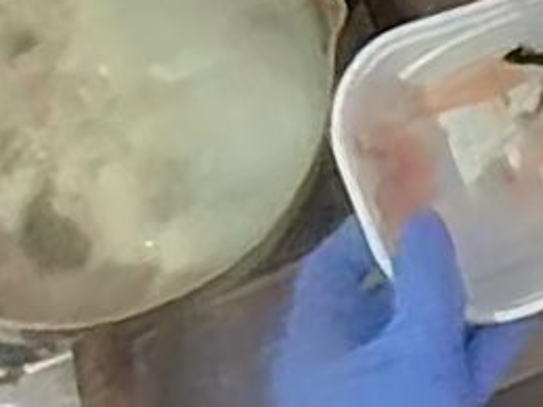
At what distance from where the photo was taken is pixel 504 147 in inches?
17.43

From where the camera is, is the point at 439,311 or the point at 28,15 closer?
the point at 439,311

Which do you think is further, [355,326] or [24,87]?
[24,87]

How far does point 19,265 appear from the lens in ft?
1.711

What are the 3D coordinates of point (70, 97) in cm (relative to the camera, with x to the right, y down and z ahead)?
(-7.8, -4.1, 53.6)

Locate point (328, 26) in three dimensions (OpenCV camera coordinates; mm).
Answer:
(22, -70, 535)

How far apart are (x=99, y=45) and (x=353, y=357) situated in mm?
210

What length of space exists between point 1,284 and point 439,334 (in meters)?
0.201

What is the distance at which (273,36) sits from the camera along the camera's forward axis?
53.7 centimetres

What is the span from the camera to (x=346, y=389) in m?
0.380

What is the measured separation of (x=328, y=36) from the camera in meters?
0.535

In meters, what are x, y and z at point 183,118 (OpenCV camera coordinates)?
(-0.034, -0.033, 0.532)

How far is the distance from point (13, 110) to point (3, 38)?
1.20 inches

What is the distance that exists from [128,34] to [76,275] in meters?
0.098

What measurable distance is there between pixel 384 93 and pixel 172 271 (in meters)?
0.118

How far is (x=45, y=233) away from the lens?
523mm

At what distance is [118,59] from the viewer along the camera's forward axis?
0.539m

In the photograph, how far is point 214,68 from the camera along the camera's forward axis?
1.761 ft

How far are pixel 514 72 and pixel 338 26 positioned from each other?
0.106m

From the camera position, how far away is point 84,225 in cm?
52.3
